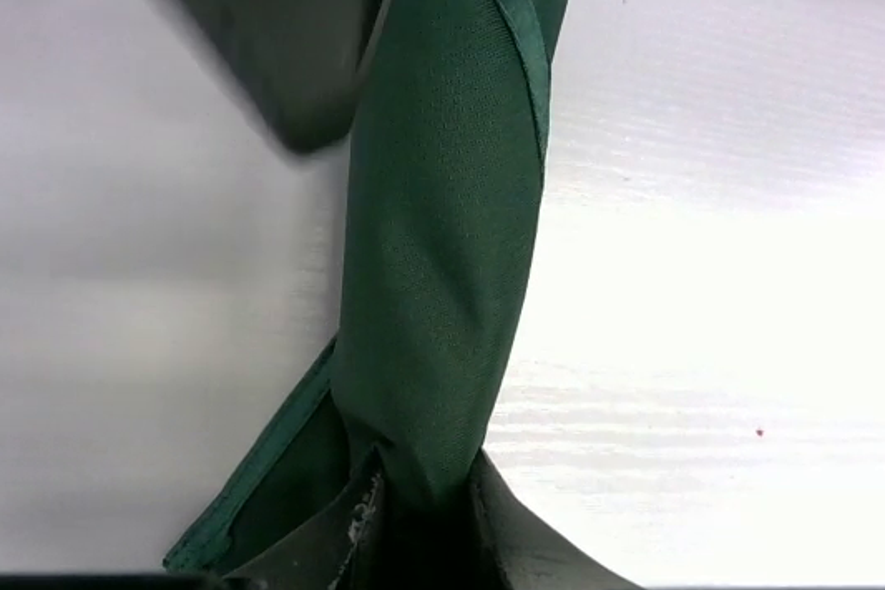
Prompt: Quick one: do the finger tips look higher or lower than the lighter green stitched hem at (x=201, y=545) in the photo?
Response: Higher

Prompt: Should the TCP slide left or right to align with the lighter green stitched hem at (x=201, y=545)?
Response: Left

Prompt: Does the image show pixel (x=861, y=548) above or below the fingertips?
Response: Below

